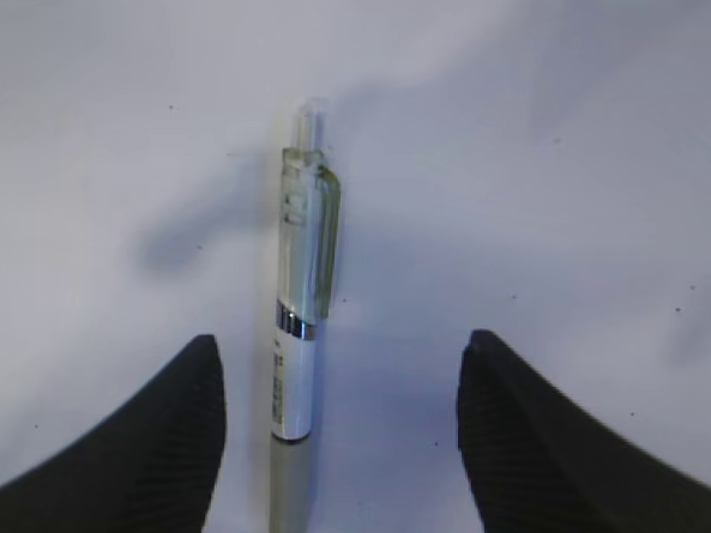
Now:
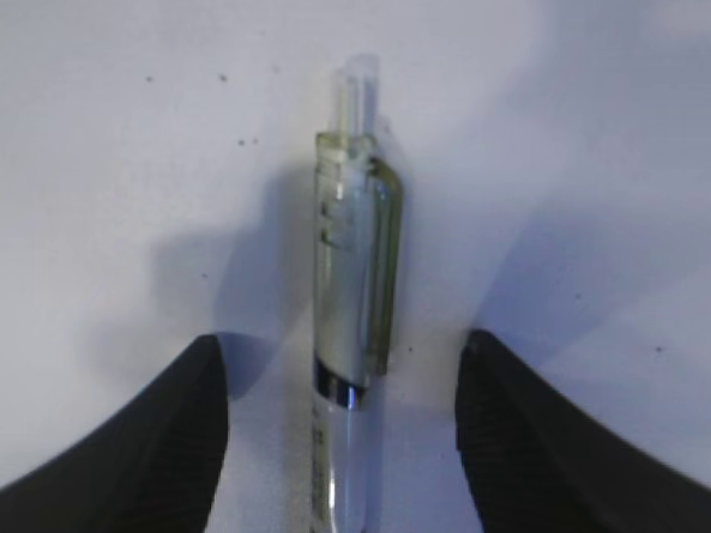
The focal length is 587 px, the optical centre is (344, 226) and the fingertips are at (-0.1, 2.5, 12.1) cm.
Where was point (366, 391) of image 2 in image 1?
[313, 327]
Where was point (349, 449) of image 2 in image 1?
[301, 370]
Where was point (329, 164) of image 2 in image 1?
[291, 169]
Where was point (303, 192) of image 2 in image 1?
[273, 188]
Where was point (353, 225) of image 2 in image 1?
[306, 210]
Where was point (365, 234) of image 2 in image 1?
[314, 216]
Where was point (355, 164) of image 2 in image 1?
[309, 170]
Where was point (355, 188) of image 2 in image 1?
[308, 186]
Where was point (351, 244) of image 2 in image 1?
[305, 223]
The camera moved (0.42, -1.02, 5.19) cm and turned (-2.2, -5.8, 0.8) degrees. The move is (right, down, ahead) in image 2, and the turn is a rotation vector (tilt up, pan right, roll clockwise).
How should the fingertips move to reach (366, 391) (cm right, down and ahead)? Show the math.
In image 1: (313, 327)
Lens distortion: small
Corrected for the turn = (313, 327) rotated by (2.2, 5.8, -0.8) degrees = (374, 304)
Shift in y = 304 - 391 = -87 px
Pixels from centre = 304 - 226 = 78 px
Depth = (focal length × move down - pixels from centre × move ahead) / shift = (587 × (-1.02) - 78 × 5.19) / (-87) = (-598.74 - 404.82) / (-87) = -1003.56 / (-87) = 11.5 cm
Right of the camera = (x - centre x) × depth / focal length = (366 - 344) × 11.5 / 587 = 0.4 cm
Down from the camera = (y - centre y) × depth / focal length = (391 - 226) × 11.5 / 587 = 3.2 cm
Offset = (right, down, depth) - fingertips = (0.4, 3.2, 11.5) - (-0.1, 2.5, 12.1) = (0.5, 0.7, -0.6) cm
Is that point where the fingertips would close? yes
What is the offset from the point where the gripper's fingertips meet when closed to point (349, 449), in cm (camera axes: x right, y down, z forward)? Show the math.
In image 1: (301, 370)
Lens distortion: small
Corrected for the turn = (301, 370) rotated by (2.2, 5.8, -0.8) degrees = (362, 346)
Shift in y = 346 - 449 = -103 px
Pixels from centre = 346 - 226 = 120 px
Depth = (focal length × move down - pixels from centre × move ahead) / shift = (587 × (-1.02) - 120 × 5.19) / (-103) = (-598.74 - 622.8) / (-103) = -1221.54 / (-103) = 11.9 cm
Right of the camera = (x - centre x) × depth / focal length = (349 - 344) × 11.9 / 587 = 0.1 cm
Down from the camera = (y - centre y) × depth / focal length = (449 - 226) × 11.9 / 587 = 4.5 cm
Offset = (right, down, depth) - fingertips = (0.1, 4.5, 11.9) - (-0.1, 2.5, 12.1) = (0.2, 2.0, -0.2) cm
Is that point where the fingertips would close? maybe
